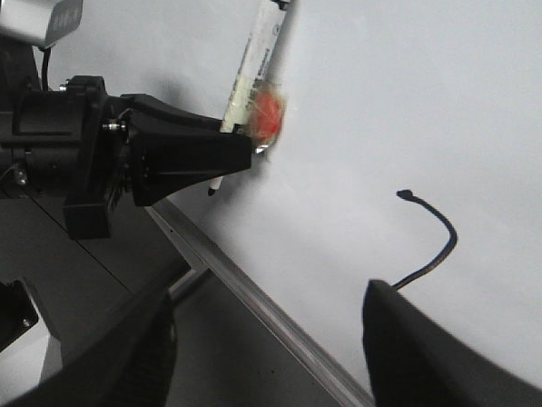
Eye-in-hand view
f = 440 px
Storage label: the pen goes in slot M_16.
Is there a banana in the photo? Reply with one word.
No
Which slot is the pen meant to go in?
Slot M_16
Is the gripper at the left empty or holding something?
It is holding a white pen-like object.
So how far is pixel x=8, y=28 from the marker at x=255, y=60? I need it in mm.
around 124 millimeters
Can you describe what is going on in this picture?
A black robotic gripper at the left is holding a white pen-like object with dark markings and a red patch near it. Behind it is a large white surface with a short, curved black line on it. Below the surface's edge is a dark grey area, and two blurry dark shapes show at the bottom.
